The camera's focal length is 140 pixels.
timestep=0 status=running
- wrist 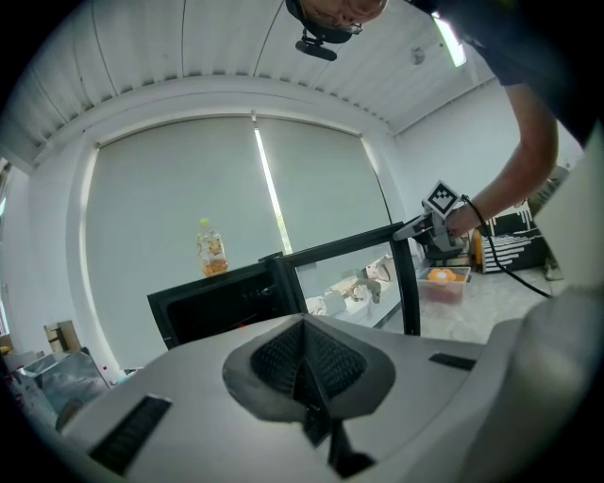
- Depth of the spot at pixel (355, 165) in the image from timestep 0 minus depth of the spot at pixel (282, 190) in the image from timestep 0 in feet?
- 1.7 feet.
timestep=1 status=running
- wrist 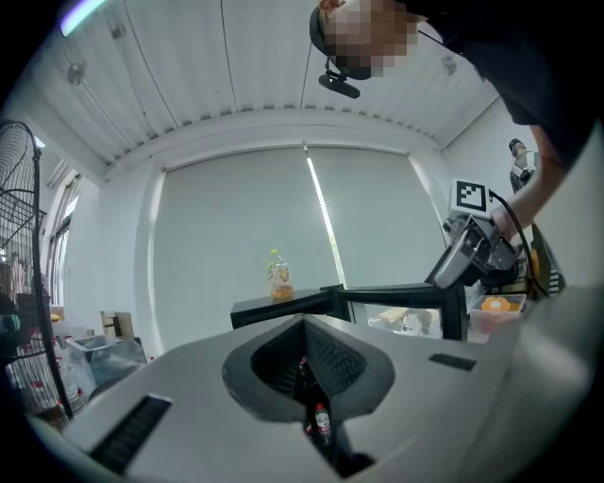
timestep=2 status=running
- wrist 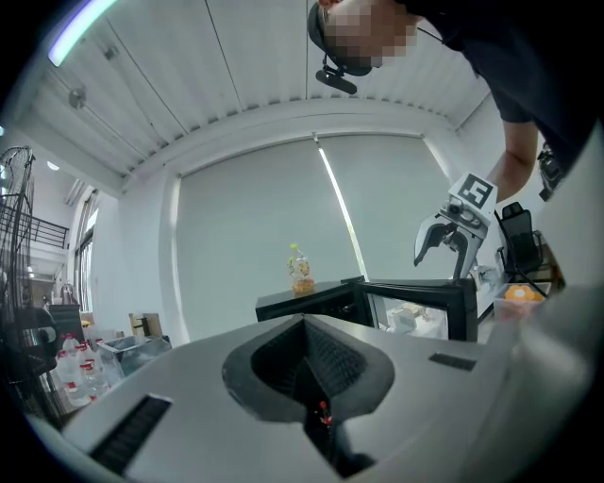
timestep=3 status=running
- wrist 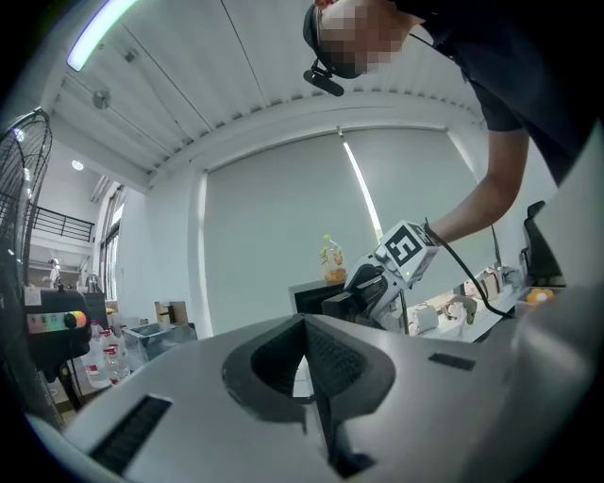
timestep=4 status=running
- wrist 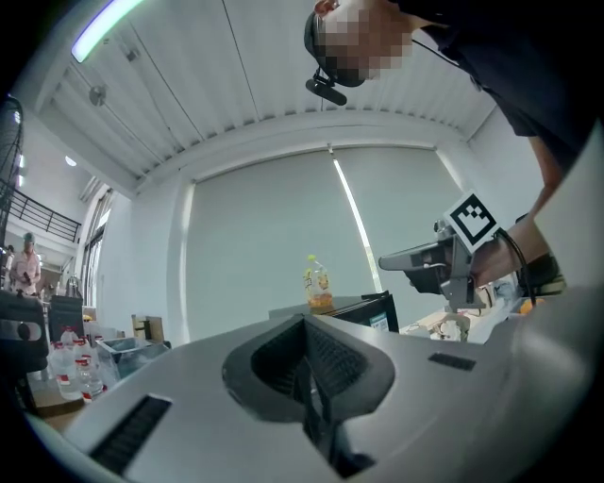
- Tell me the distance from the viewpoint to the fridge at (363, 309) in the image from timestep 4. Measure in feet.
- 1.3 feet.
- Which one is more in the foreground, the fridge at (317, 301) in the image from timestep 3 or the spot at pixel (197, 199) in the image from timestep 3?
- The fridge at (317, 301) in the image from timestep 3.
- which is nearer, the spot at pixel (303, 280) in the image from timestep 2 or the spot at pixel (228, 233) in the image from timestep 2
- The spot at pixel (303, 280) in the image from timestep 2.
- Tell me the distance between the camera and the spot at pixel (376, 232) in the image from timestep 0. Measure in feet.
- 1.1 feet.
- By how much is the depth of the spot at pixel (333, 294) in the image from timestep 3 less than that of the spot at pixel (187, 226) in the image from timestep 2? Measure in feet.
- 2.8 feet.
